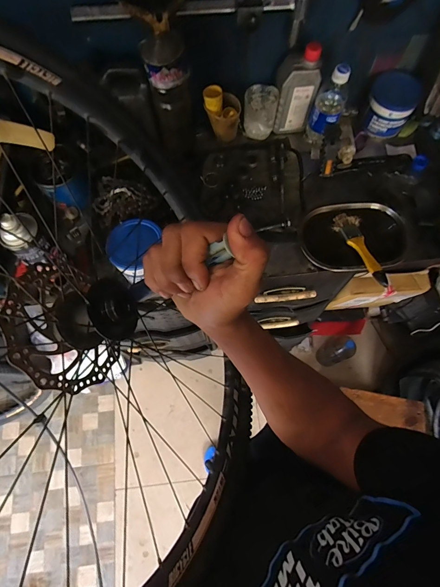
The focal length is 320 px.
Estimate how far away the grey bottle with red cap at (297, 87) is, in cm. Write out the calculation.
Opposite edges: (307, 45), (302, 130)
Actual span ≈ 18.3 cm
Span in the image = √((307 − 302)² + (130 − 45)²) = 85 px
Depth = focal length × actual span / span in the image = 320 × 18.3 / 85 = 68.9 cm
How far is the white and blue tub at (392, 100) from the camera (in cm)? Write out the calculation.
Opposite edges: (402, 71), (382, 138)
Actual span ≈ 15.8 cm
Span in the image = √((402 − 382)² + (138 − 71)²) = 70 px
Depth = focal length × actual span / span in the image = 320 × 15.8 / 70 = 72.2 cm
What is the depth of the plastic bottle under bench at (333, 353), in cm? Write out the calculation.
Opposite edges: (315, 358), (355, 342)
Actual span ≈ 16.6 cm
Span in the image = √((355 − 315)² + (358 − 342)²) = 43 px
Depth = focal length × actual span / span in the image = 320 × 16.6 / 43 = 123.5 cm
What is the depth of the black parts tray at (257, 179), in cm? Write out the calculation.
Opposite edges: (200, 179), (302, 179)
Actual span ≈ 22.3 cm
Span in the image = 302 − 200 = 102 px
Depth = focal length × actual span / span in the image = 320 × 22.3 / 102 = 70.0 cm
